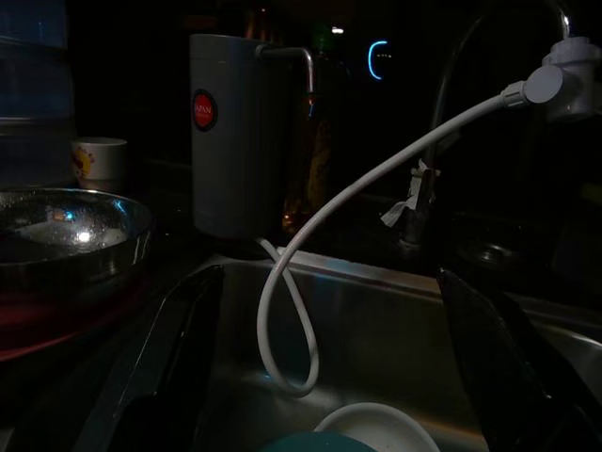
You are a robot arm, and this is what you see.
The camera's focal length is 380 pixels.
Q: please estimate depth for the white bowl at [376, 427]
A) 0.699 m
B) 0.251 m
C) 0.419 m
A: C
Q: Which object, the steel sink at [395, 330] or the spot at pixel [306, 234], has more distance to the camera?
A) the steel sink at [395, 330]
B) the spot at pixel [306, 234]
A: A
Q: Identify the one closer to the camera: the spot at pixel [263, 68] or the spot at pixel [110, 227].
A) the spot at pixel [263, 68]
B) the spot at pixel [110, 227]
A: B
